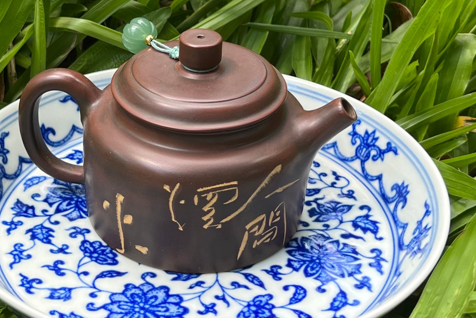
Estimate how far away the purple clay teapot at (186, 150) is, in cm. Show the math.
Edges: (24, 86), (297, 229)
True size ≈ 10.3 cm
Size in pixels = √((297 − 24)² + (229 − 86)²) = 308 px
Focal length ≈ 770 px
Distance from the camera = focal length × true size / size in pixels = 770 × 10.3 / 308 = 25.8 cm
